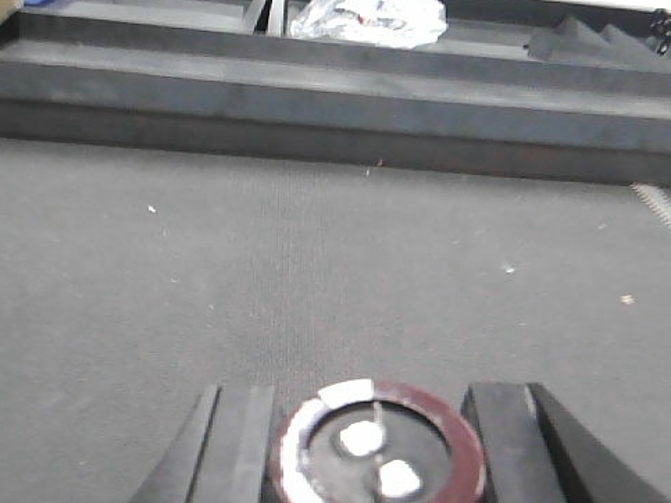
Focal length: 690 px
viewer distance to the cylindrical capacitor at column 378, row 473: 9 centimeters
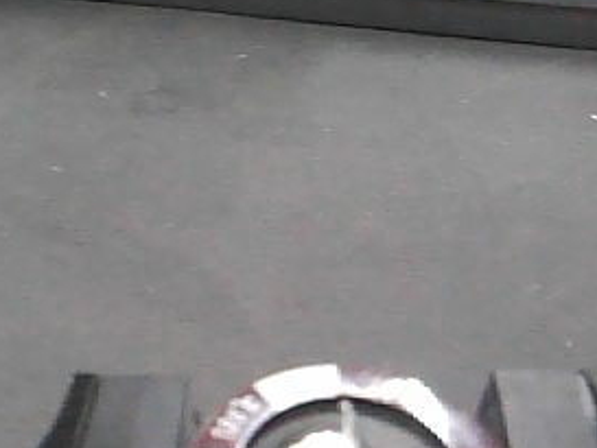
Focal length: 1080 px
viewer distance to the surface at column 12, row 156: 82 centimeters
